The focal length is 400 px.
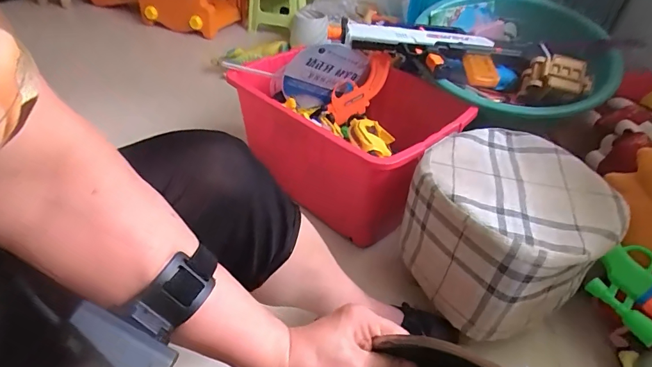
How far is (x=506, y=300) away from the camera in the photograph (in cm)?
55.0

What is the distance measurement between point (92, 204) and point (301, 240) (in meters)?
0.267

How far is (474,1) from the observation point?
0.898 meters

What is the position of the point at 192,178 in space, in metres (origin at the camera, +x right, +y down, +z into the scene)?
(-0.132, -0.005, 0.393)

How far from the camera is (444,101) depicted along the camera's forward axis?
2.751ft

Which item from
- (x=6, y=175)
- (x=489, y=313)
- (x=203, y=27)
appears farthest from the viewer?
(x=203, y=27)

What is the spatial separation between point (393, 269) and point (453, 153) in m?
0.313

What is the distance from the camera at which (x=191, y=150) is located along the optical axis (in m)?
0.382

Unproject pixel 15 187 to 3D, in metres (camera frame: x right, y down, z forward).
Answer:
(-0.175, 0.002, 0.225)

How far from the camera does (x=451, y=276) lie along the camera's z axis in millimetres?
617

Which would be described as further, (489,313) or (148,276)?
(489,313)

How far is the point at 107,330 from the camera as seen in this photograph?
251 millimetres

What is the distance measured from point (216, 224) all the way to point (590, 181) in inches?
21.59

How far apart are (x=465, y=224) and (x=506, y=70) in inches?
17.80

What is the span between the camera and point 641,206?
0.683 metres

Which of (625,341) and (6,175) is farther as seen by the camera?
(625,341)

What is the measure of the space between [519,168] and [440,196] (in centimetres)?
15.9

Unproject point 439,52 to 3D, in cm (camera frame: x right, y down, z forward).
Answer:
(22.6, -26.2, 79.6)

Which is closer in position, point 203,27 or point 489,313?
point 489,313

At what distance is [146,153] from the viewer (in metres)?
0.387

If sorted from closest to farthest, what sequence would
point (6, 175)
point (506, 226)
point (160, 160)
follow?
point (6, 175) → point (160, 160) → point (506, 226)

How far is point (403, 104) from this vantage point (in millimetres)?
907

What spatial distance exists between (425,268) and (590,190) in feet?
0.896
